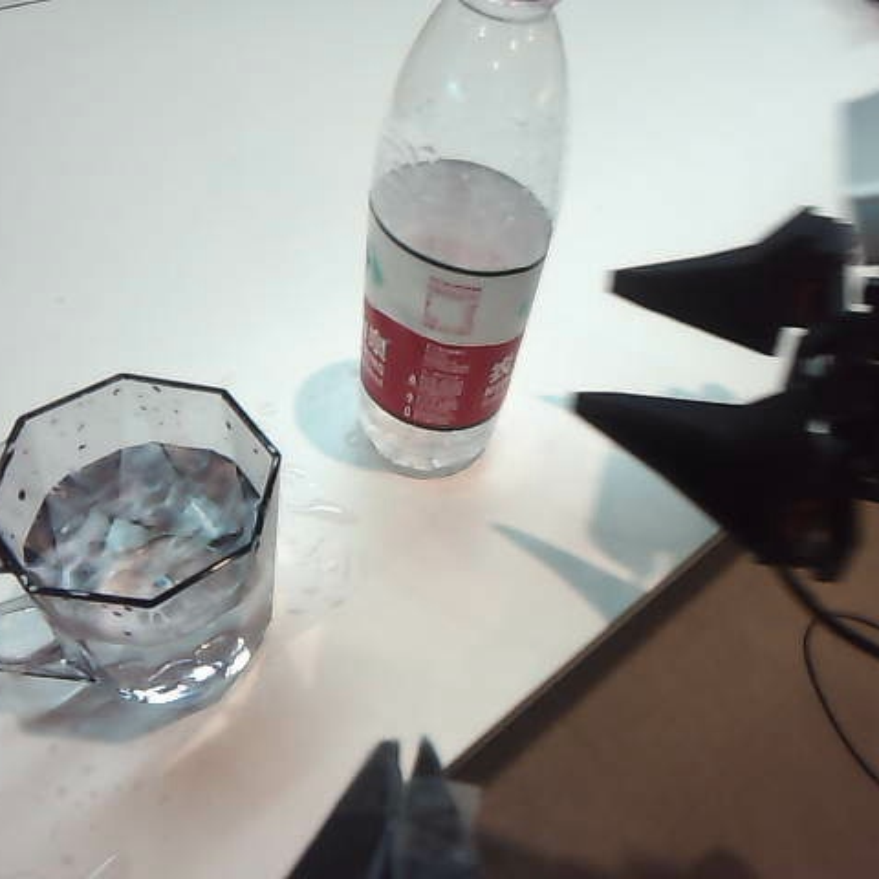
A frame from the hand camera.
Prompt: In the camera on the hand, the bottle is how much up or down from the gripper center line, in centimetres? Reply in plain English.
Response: Viewed through the wrist-mounted camera, the bottle is displaced vertically from the gripper's boresight by 1.9 cm up.

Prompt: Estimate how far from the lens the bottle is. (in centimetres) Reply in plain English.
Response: The z-distance from the camera to the bottle is 26.9 cm.

